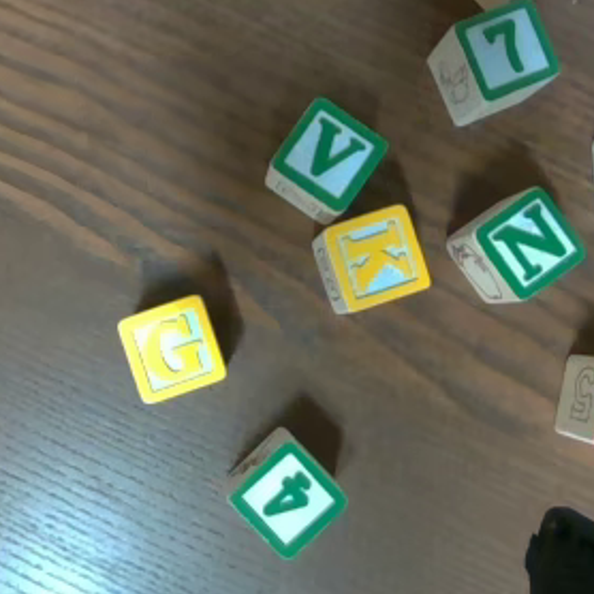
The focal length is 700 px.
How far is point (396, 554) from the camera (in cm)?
26.3
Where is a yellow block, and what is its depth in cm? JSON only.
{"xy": [172, 347], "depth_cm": 23.4}
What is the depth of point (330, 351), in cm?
26.5
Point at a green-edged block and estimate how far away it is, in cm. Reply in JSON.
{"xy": [289, 503], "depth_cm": 23.3}
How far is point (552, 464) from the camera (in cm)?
26.4
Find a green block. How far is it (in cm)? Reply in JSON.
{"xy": [526, 238], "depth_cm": 23.6}
